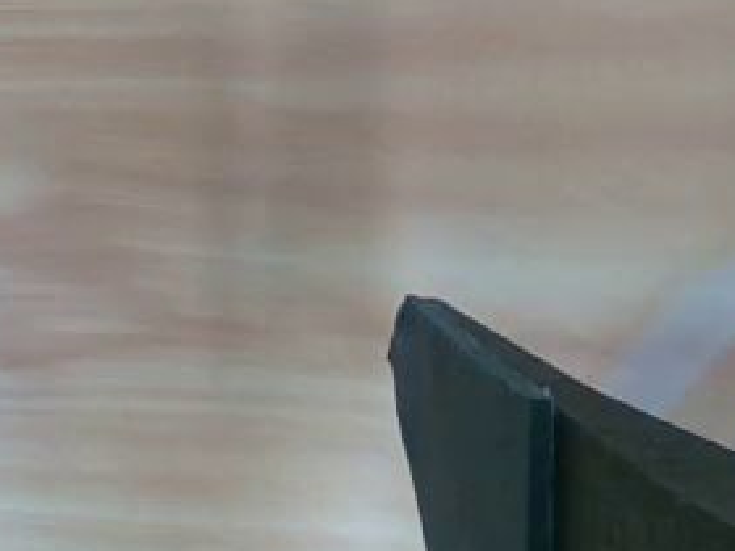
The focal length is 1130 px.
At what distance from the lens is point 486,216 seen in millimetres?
296

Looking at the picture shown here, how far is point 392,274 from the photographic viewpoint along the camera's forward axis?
0.294 meters

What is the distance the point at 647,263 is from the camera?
11.81 inches

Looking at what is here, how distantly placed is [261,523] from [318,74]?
115 mm

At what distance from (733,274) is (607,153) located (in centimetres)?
4.2

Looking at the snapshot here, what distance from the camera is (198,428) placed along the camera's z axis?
0.291m

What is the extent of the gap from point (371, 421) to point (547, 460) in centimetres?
19.1

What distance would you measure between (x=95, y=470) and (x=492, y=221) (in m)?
0.119

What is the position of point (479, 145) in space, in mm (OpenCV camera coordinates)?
(27, -33, 295)

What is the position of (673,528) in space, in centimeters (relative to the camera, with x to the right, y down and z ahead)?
(2.0, 1.7, 8.6)

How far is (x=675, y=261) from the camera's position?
0.986 ft

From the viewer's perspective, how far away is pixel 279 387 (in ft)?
0.961

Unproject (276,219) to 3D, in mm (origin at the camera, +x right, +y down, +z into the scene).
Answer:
(-24, -14, 291)

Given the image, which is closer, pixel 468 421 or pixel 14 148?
pixel 468 421

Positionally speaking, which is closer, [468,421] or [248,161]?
[468,421]

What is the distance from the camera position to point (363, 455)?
29.5 centimetres

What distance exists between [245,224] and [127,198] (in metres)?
0.031

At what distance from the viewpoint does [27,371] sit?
0.941ft

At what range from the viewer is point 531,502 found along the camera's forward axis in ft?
0.361

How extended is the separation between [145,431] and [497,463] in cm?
18.6
